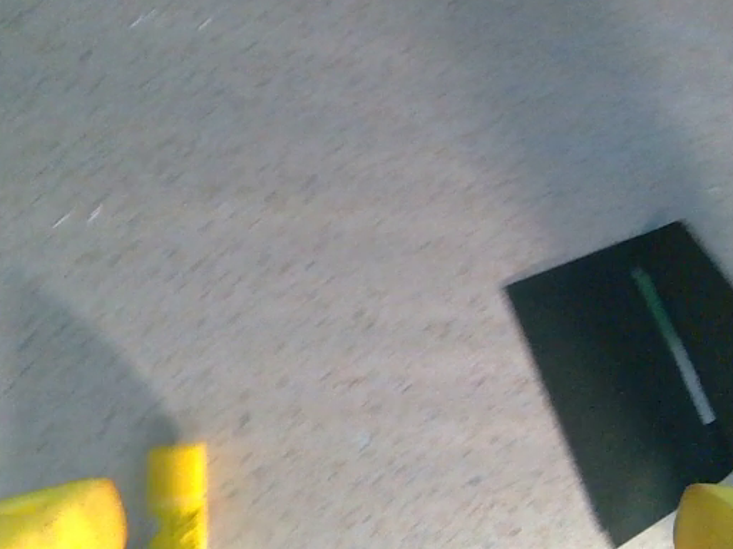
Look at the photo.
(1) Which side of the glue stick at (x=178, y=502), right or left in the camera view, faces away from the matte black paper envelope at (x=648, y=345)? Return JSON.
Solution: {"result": "left"}
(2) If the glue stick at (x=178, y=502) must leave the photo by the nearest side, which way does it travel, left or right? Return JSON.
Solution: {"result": "left"}
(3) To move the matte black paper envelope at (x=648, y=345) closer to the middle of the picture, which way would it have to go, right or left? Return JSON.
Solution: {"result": "left"}
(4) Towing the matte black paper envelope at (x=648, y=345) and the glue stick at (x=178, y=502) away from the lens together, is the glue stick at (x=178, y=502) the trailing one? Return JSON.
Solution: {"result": "yes"}
